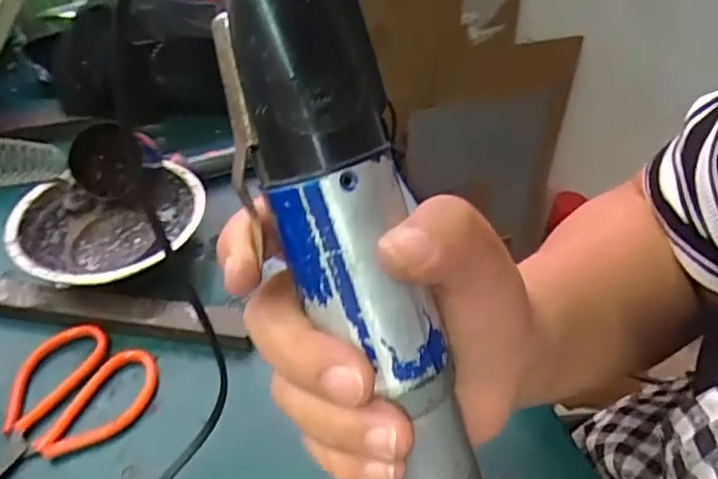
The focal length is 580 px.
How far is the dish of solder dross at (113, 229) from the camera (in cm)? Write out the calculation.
Edge pixels: (2, 240), (207, 202)
Actual size ≈ 14.2 cm
Size in the image = sqrt((207 - 2)^2 + (240 - 202)^2) = 208 px
Distance from the camera = focal length * actual size / size in the image = 580 * 14.2 / 208 = 39.6 cm
